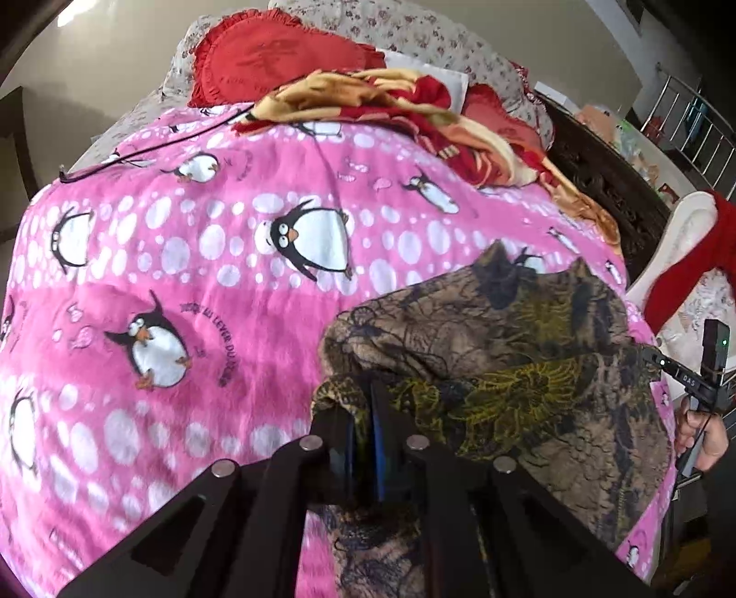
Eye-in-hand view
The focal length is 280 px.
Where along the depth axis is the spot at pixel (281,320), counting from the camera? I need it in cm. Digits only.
15.2
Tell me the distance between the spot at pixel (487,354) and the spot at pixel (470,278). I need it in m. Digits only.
0.054
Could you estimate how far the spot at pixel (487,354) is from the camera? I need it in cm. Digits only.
16.8
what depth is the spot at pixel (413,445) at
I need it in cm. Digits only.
7.7
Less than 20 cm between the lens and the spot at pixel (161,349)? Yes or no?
Yes.
